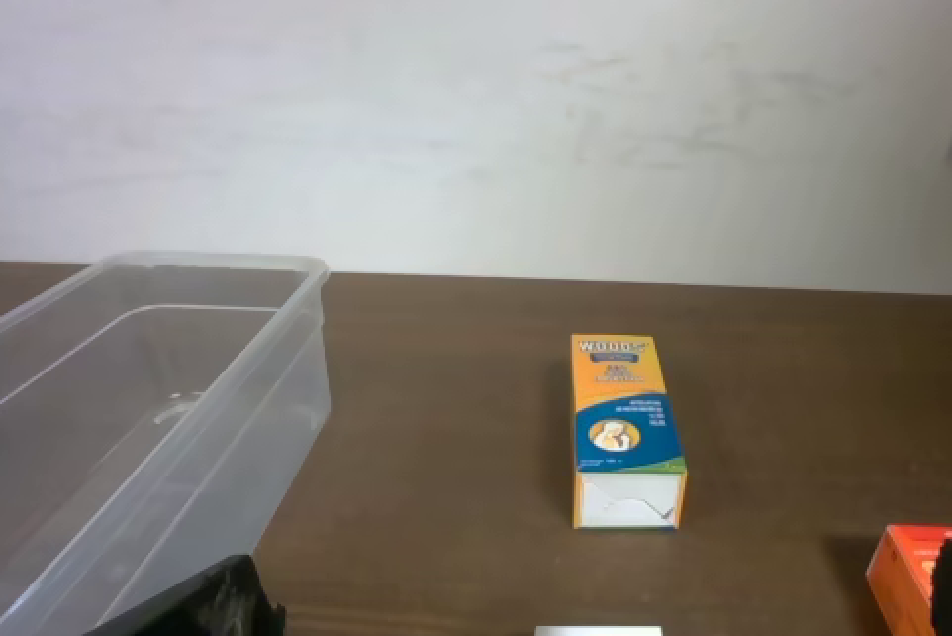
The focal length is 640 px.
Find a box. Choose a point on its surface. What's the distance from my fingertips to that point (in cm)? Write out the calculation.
Where the fingertips would meet: pixel (570, 590), depth ≈ 9.5 cm
Box: pixel (628, 452), depth ≈ 33.4 cm
Forward = object depth − fingertip depth = 33.4 − 9.5 = 23.9 cm
Right of the fingertips ≈ 2.9 cm
Down from the fingertips ≈ 1.6 cm
Straight-line distance = √(forward² + right² + down²) = √(23.9² + 2.9² + 1.6²) = 24.1 cm
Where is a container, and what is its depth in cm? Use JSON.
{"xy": [139, 405], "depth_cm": 40.2}
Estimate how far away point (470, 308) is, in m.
0.569
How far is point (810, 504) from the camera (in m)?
0.362
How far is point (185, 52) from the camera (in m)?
0.534
